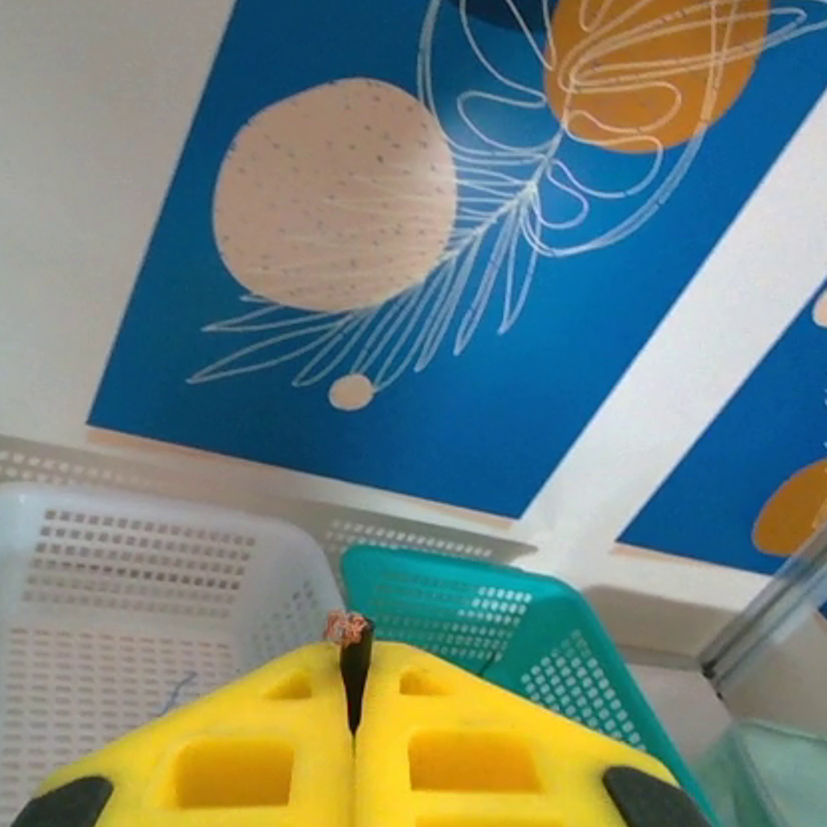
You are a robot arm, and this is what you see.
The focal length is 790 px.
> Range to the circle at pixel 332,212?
Depth: 0.542 m.
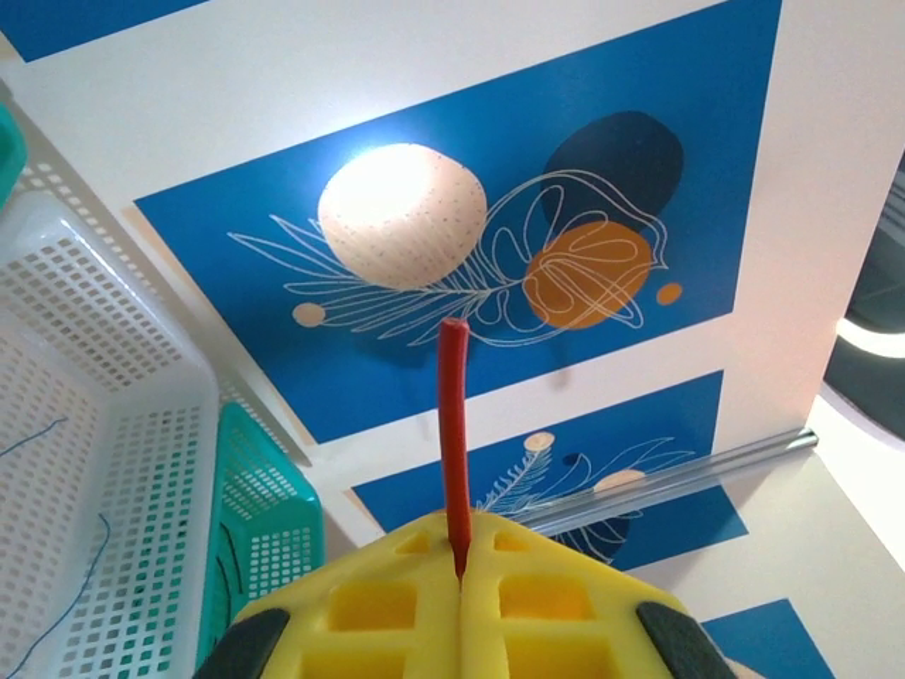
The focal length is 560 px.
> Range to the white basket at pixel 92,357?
Depth: 0.526 m.
